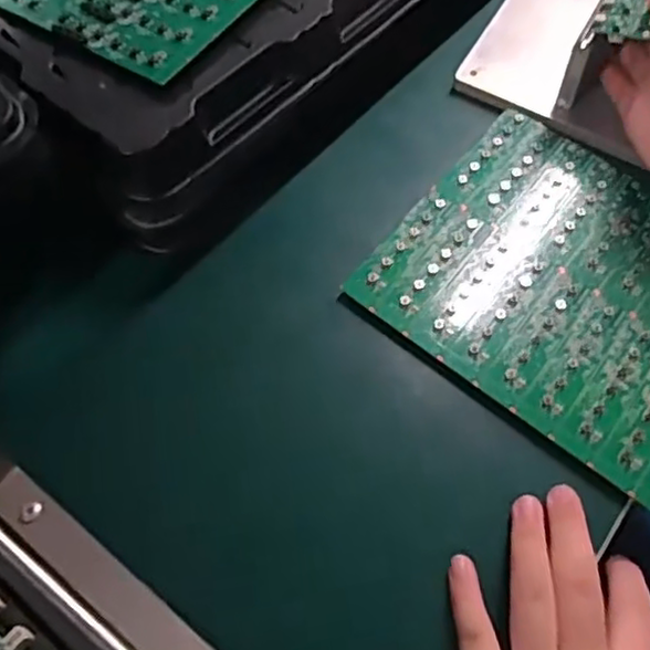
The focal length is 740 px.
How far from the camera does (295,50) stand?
395mm

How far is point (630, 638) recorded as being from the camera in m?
0.311

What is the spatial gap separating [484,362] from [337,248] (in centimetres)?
11.4

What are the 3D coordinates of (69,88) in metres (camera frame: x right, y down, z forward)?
(-0.125, -0.117, 0.376)

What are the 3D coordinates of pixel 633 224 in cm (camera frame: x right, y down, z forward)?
(17.6, -5.7, 40.2)

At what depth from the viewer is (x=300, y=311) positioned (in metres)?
0.419

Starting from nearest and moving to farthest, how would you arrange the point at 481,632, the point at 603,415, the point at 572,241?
1. the point at 481,632
2. the point at 603,415
3. the point at 572,241

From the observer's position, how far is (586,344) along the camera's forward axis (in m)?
0.374

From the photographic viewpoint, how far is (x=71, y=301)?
390 mm

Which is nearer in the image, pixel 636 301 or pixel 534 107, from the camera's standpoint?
pixel 636 301

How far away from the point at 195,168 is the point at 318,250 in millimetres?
88

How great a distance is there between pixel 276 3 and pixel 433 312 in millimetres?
204

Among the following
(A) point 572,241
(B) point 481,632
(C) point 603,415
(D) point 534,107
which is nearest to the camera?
(B) point 481,632

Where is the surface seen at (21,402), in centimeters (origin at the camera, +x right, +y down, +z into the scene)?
(-13.4, 3.3, 35.9)

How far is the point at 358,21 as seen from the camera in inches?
16.14

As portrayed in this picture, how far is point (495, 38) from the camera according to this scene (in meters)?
0.467

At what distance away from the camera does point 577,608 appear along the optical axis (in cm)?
30.9

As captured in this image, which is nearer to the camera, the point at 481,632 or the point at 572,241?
the point at 481,632

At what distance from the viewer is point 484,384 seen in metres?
0.369

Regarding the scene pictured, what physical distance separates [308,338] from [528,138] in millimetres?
180

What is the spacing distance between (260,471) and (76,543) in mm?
87
